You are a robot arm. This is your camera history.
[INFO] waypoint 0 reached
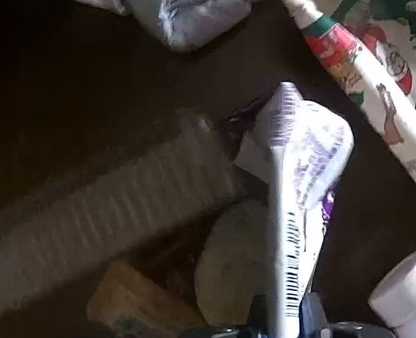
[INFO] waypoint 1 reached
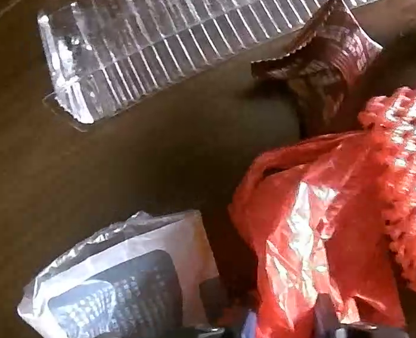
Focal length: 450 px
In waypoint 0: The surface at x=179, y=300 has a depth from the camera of 0.22 metres.
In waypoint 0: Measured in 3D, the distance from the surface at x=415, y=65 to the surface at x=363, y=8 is 0.04 metres.
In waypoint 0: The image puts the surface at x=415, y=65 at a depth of 0.19 metres.
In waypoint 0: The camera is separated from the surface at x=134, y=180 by 0.22 metres.
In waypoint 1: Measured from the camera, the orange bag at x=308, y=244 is 0.14 metres away.
